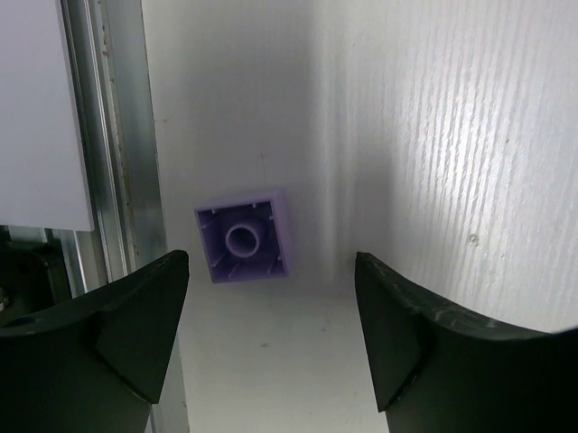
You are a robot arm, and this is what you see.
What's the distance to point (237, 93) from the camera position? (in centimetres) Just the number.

14.2

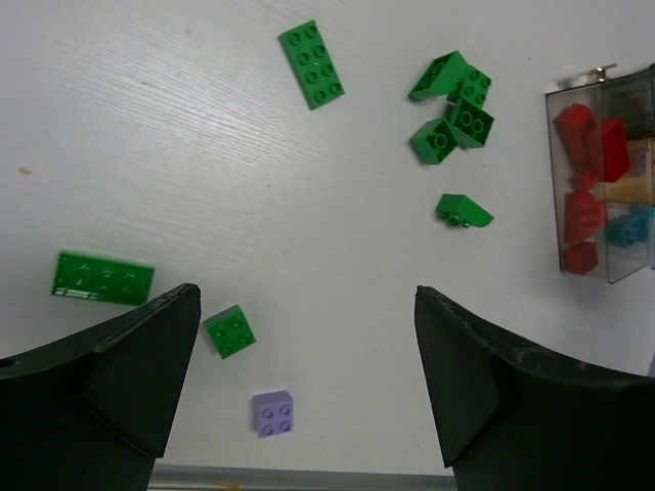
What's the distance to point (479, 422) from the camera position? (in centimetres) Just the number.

8.8

